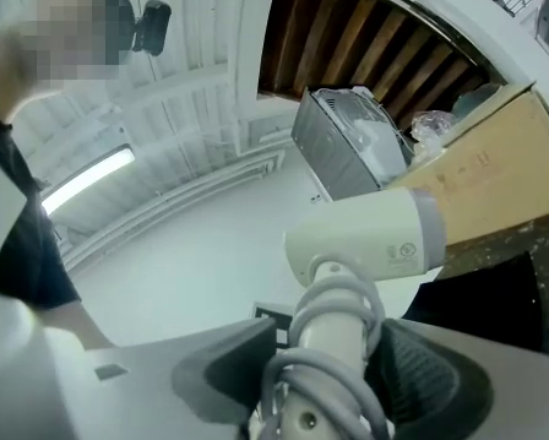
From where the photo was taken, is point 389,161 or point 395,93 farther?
point 395,93

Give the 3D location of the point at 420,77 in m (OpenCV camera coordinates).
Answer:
(1.398, -1.548, 1.257)

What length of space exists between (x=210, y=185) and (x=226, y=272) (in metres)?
1.194

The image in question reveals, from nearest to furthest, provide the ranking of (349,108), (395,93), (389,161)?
(389,161), (349,108), (395,93)

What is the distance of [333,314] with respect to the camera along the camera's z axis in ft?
0.307

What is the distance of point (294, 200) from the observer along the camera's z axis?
299.5 centimetres

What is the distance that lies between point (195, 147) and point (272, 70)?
4.328ft

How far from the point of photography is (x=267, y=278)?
2.523 meters

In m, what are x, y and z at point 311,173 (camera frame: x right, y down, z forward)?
(0.632, -0.825, 3.156)

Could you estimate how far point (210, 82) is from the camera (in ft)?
4.899

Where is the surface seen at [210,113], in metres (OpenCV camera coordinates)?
(-0.773, -1.190, 1.996)

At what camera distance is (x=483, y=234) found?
29.3cm

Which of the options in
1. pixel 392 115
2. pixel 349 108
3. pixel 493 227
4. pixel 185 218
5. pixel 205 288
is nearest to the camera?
pixel 493 227

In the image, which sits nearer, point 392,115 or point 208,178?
point 392,115

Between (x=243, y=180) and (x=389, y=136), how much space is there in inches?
91.05

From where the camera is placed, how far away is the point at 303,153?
149.1 cm

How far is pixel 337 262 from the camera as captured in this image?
119 mm

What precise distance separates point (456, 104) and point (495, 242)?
3.792 feet

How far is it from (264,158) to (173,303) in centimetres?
235.1

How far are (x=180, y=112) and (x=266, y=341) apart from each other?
7.575ft

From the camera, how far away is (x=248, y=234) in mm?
2727

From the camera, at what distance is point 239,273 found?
2522 mm

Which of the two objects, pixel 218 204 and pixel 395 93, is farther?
pixel 218 204
